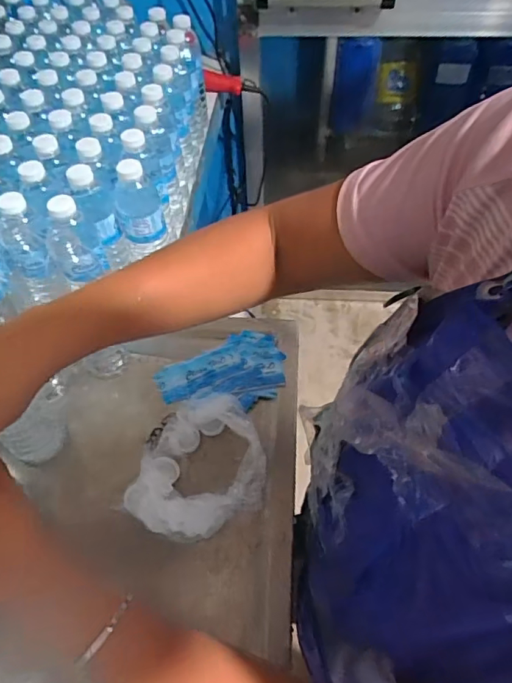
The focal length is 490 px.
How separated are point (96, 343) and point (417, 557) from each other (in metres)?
0.251

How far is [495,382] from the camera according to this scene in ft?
0.743

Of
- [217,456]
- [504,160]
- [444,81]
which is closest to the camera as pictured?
[504,160]

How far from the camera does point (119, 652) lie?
0.999 ft

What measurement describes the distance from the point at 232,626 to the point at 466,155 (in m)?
0.446

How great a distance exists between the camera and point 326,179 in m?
2.661

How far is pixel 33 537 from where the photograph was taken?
35.5 cm

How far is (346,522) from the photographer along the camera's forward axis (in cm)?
35.8

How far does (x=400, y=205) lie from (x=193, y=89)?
2.239 ft

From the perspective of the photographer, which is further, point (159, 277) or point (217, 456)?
point (217, 456)

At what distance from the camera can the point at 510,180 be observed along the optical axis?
10.35 inches

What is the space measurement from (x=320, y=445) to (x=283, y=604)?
6.45 inches

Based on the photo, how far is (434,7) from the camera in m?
1.061

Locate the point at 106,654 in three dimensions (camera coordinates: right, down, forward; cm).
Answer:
(-9.3, 19.5, 30.3)

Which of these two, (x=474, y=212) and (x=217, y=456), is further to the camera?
(x=217, y=456)

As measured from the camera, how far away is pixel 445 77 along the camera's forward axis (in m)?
2.118

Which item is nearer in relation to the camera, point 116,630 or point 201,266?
point 116,630

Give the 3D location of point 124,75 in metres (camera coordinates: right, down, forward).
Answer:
(-0.207, -0.417, 0.765)

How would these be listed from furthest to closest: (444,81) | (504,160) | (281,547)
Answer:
(444,81) > (281,547) > (504,160)

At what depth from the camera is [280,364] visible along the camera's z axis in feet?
2.049

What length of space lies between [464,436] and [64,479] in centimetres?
46.2

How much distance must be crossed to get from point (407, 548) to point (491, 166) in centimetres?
21.7

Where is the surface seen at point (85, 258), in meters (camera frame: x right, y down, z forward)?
(-0.215, -0.104, 0.612)
